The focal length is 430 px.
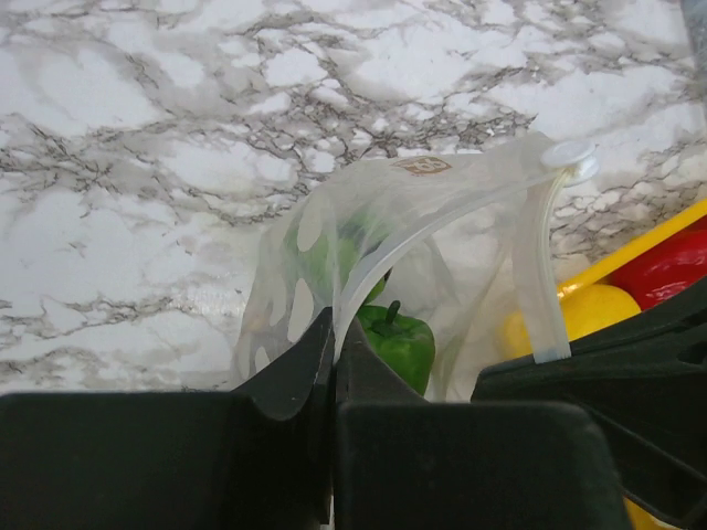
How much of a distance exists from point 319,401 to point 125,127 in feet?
1.285

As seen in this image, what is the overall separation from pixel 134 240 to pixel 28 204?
0.299ft

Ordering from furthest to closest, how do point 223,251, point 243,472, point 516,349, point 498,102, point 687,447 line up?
1. point 498,102
2. point 223,251
3. point 516,349
4. point 687,447
5. point 243,472

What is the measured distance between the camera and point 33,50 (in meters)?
0.380

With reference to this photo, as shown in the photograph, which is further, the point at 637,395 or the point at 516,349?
the point at 516,349

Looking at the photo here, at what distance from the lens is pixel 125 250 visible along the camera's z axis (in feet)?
1.191

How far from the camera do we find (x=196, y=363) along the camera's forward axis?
356mm

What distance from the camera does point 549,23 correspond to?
1.520ft

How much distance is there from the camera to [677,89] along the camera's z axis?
1.551ft

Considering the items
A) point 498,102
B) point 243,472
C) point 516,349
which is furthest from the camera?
point 498,102

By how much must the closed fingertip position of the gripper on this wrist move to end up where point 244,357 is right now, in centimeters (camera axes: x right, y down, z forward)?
(-8.6, 5.3, 21.0)

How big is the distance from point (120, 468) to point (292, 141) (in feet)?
1.298

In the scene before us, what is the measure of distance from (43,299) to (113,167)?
0.407 feet

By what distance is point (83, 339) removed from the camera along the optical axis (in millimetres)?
347

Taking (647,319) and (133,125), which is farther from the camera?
(133,125)

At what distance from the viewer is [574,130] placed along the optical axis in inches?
17.52

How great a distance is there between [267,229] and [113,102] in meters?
0.180

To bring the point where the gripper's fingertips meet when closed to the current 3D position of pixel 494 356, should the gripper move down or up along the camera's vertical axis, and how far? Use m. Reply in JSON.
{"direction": "down", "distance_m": 0.054}

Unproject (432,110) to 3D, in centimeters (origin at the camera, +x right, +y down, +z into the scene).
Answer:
(7.5, -15.7, 42.6)

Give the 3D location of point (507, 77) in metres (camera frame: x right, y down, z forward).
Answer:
(0.156, -0.199, 0.444)

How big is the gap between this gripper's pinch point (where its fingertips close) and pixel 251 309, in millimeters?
232

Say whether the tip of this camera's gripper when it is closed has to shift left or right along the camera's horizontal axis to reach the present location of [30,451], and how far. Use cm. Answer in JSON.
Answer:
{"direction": "left", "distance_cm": 1.7}

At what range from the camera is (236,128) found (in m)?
0.394

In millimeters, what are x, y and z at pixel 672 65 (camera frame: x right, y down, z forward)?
(352, -228, 477)

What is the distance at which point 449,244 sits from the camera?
37.0cm

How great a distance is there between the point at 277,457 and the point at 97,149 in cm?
41.1

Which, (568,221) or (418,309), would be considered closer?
(418,309)
